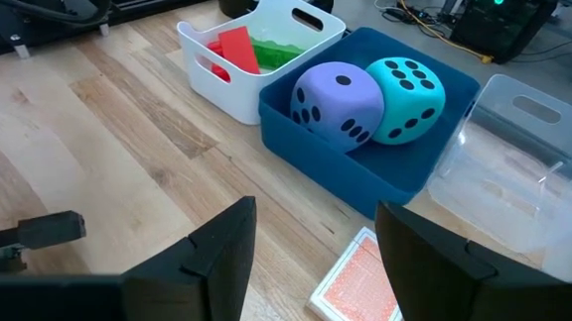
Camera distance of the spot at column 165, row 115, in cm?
It's about 38.8 cm away.

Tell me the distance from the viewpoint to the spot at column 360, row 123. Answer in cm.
About 34.4 cm.

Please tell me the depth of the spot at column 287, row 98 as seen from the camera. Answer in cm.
Looks like 38.0 cm.

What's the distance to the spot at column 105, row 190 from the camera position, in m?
Close to 0.312 m.

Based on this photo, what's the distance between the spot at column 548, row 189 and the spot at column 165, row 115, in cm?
Approximately 48.9 cm.

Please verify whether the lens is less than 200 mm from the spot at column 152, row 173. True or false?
false

